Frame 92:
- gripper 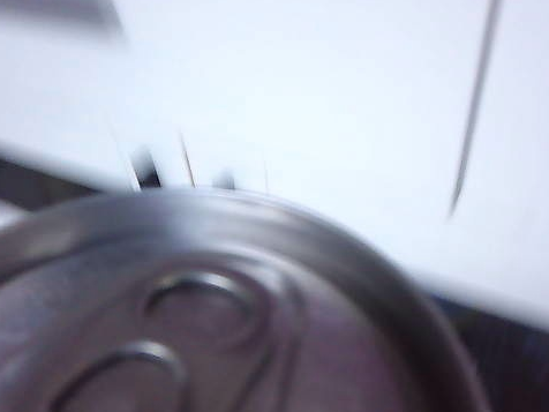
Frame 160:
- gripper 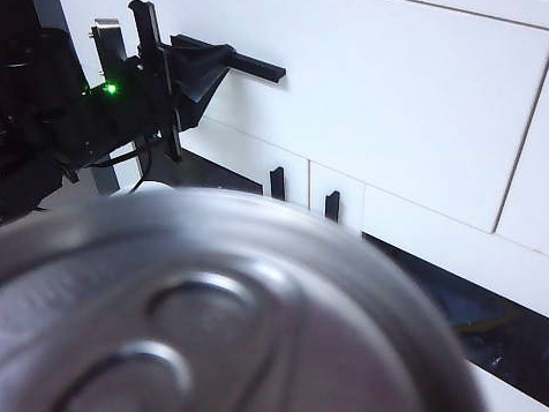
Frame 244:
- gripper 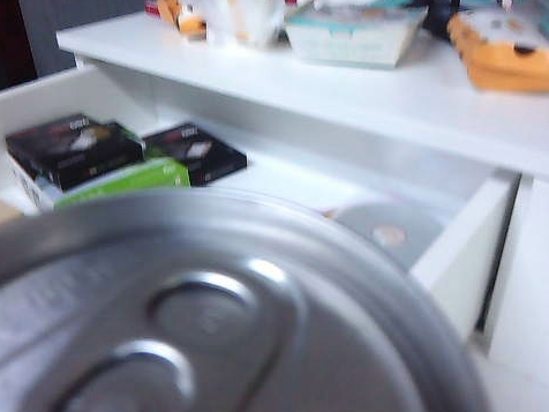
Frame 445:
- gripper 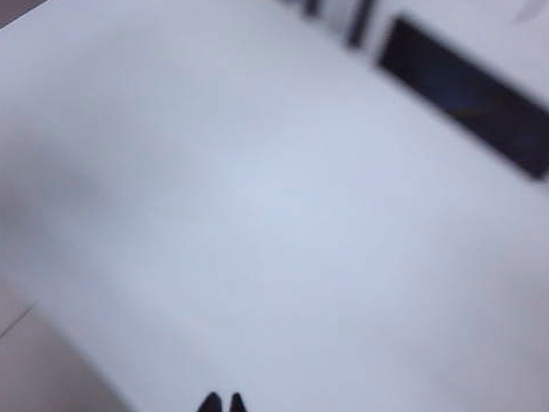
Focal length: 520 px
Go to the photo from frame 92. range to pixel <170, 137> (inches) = 15.8
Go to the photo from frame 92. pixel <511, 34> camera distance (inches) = 9.3
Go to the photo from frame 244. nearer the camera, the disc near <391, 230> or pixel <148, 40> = disc near <391, 230>
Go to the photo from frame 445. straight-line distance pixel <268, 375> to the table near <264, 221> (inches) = 6.0
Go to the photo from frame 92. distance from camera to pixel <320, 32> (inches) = 11.1
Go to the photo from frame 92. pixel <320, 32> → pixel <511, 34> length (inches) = 3.7
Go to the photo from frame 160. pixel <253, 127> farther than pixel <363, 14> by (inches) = 6.8
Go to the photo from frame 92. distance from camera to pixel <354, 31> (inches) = 10.7
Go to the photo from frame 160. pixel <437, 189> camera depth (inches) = 19.2
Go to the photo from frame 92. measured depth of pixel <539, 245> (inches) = 12.1
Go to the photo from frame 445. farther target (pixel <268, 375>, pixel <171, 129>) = pixel <171, 129>
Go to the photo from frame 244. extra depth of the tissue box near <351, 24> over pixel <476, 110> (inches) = 3.4
